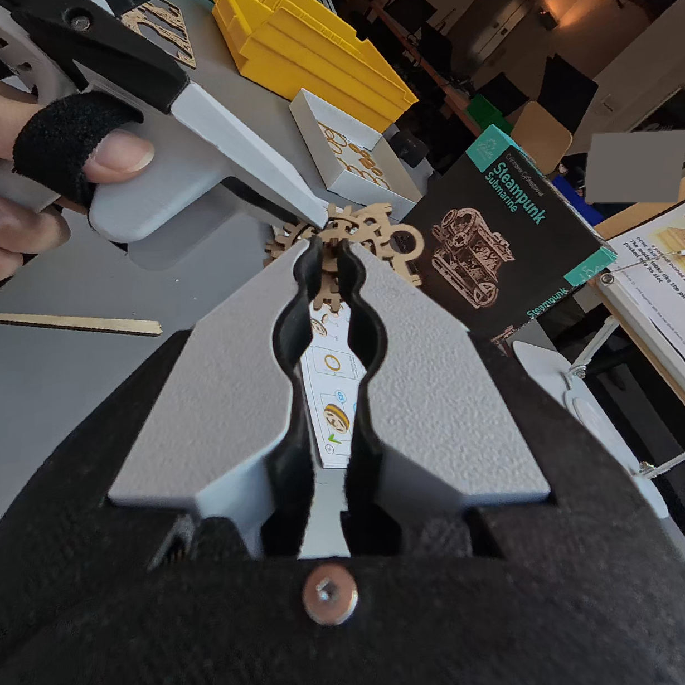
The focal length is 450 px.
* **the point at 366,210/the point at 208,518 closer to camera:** the point at 208,518
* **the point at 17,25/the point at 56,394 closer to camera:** the point at 17,25
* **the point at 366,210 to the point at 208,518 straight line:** 0.125 m
